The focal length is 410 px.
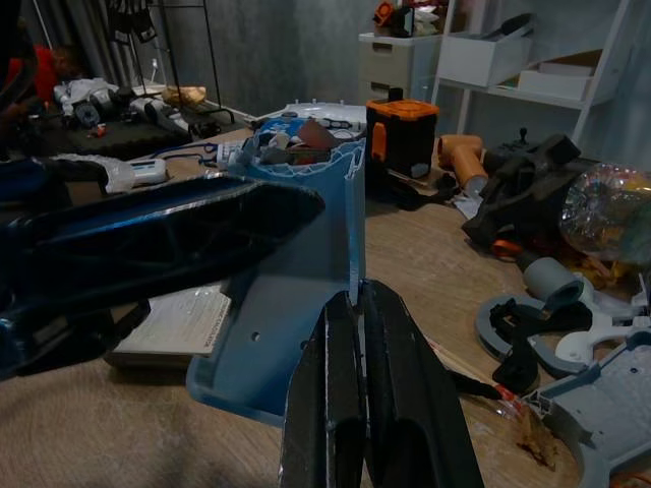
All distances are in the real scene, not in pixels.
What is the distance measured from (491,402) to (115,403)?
21.2 centimetres

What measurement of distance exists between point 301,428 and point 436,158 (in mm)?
514

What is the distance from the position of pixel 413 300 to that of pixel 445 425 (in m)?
0.248

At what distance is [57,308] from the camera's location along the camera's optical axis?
0.096m

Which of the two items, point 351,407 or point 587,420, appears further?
point 587,420

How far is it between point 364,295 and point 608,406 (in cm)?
18.4

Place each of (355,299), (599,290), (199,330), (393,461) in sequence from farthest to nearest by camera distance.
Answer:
1. (599,290)
2. (199,330)
3. (355,299)
4. (393,461)

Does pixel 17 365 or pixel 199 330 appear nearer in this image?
pixel 17 365

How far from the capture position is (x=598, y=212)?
0.270 metres

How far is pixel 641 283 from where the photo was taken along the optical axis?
0.884ft

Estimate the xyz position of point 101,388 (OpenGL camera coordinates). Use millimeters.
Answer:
(-134, -91, -241)

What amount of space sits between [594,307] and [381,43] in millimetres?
1256

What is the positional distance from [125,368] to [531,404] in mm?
236

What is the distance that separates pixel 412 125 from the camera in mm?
447

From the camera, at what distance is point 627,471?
0.180m

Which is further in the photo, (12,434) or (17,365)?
(12,434)

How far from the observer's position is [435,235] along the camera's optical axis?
0.395m

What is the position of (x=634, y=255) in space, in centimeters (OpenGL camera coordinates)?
(20.2, -1.3, -26.6)

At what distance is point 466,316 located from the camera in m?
0.288

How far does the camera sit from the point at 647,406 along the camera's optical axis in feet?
0.672

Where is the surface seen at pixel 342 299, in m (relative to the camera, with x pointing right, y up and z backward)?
(0.004, -0.016, -0.103)

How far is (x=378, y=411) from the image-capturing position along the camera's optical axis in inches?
2.78

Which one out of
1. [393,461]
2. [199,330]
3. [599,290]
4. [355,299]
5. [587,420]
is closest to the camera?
[393,461]
